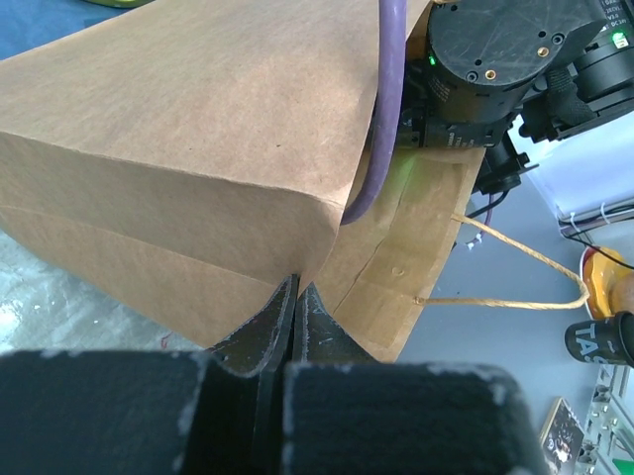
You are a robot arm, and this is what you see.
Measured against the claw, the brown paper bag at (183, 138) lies left.
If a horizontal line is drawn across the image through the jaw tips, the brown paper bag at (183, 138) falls above it.
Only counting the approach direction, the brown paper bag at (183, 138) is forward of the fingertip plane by 40 mm.
